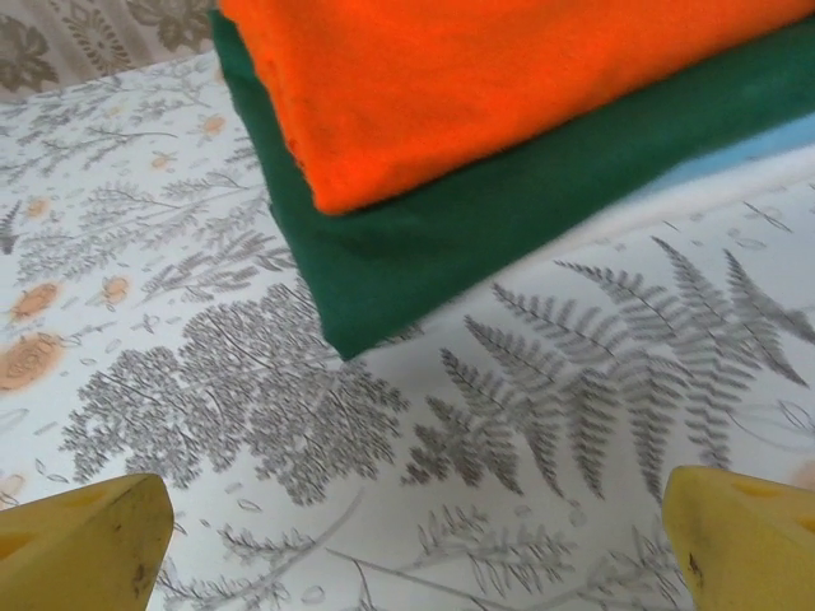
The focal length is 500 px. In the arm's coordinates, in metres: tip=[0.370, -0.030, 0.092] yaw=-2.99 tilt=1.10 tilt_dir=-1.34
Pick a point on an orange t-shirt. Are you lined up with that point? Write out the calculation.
Orange t-shirt: at (484, 77)
Spot straight below the gripper: (457, 566)
Gap right in the image ~ 0.026 m
Gap up in the image ~ 0.133 m
Image right, in the arm's axes = (cos(yaw), sin(yaw)) = (cos(-2.99), sin(-2.99)) = (-0.989, -0.151)
Image up, in the arm's axes = (-sin(yaw), cos(yaw)) = (0.151, -0.989)
Move = gap right * image right + gap up * image up = 0.026 * (-0.989, -0.151) + 0.133 * (0.151, -0.989) = (-0.006, -0.135) m
New position = tip + move = (0.370, -0.030) + (-0.006, -0.135) = (0.364, -0.165) m
Length of the move = sqrt((-0.006)**2 + (-0.135)**2) = 0.135 m
Lined up (within 0.02 m)? 0.135 >= 0.02, so no
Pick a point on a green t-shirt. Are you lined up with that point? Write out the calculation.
Green t-shirt: at (419, 241)
Spot straight below the gripper: (457, 566)
Gap right in the image ~ -0.001 m
Gap up in the image ~ 0.088 m
Image right, in the arm's axes = (cos(yaw), sin(yaw)) = (cos(-2.99), sin(-2.99)) = (-0.989, -0.151)
Image up, in the arm's axes = (-sin(yaw), cos(yaw)) = (0.151, -0.989)
Move = gap right * image right + gap up * image up = -0.001 * (-0.989, -0.151) + 0.088 * (0.151, -0.989) = (0.014, -0.087) m
New position = tip + move = (0.370, -0.030) + (0.014, -0.087) = (0.384, -0.117) m
Length of the move = sqrt(0.014**2 + (-0.087)**2) = 0.088 m
Lined up (within 0.02 m)? 0.088 >= 0.02, so no
